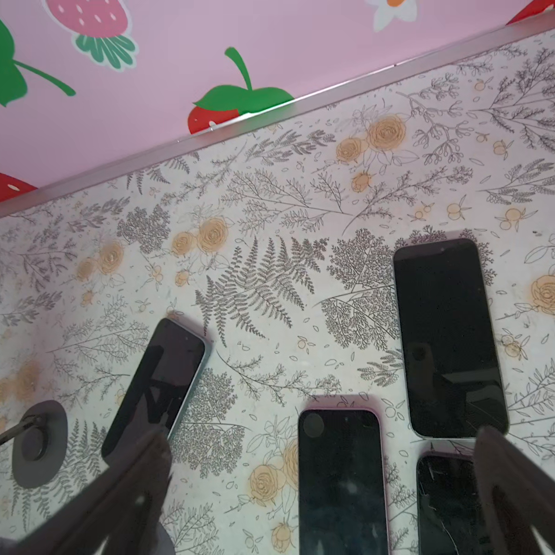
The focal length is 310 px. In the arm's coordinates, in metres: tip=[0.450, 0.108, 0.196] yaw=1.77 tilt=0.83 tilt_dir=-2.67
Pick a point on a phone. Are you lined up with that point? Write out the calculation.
Phone: pixel (343, 525)
Spot straight below the gripper: (384, 410)
Gap right in the picture ≈ -0.035 m
Gap up in the picture ≈ -0.079 m
Picture right, in the arm's axes = (cos(yaw), sin(yaw)) = (cos(1.77), sin(1.77)) = (-0.198, 0.980)
Picture up, in the arm's axes = (-sin(yaw), cos(yaw)) = (-0.980, -0.198)
Move = gap right × picture right + gap up × picture up = -0.035 × (-0.198, 0.980) + (-0.079) × (-0.980, -0.198) = (0.084, -0.019) m
Target = tip + move = (0.450, 0.108) + (0.084, -0.019) = (0.534, 0.089) m
Distance to move = √(0.084² + (-0.019)²) = 0.086 m
Lined up (within 0.02 m)? 0.086 ≥ 0.02, so no
